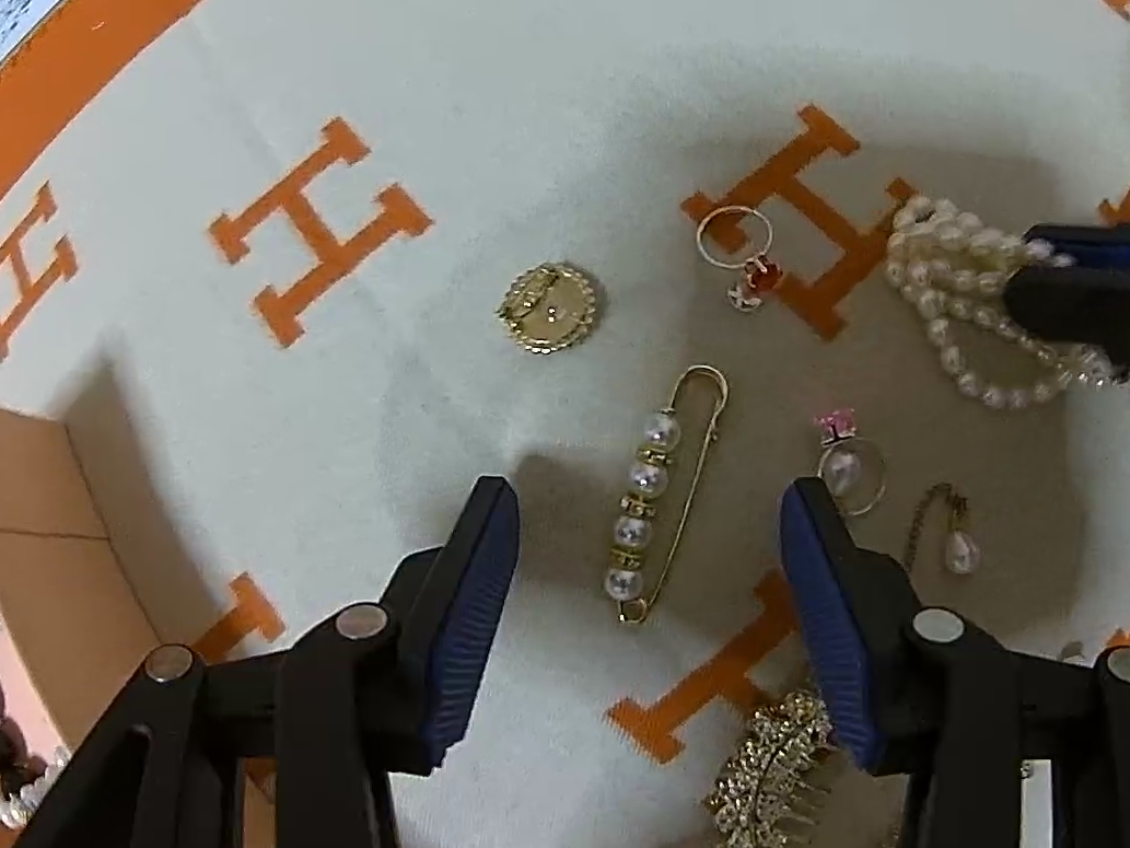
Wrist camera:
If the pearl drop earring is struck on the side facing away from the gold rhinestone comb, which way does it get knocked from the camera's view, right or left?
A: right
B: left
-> B
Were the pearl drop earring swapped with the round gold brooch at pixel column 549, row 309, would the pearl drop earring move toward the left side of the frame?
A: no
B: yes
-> B
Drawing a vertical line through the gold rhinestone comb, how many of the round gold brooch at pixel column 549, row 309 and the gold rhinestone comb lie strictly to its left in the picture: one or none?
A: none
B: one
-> B
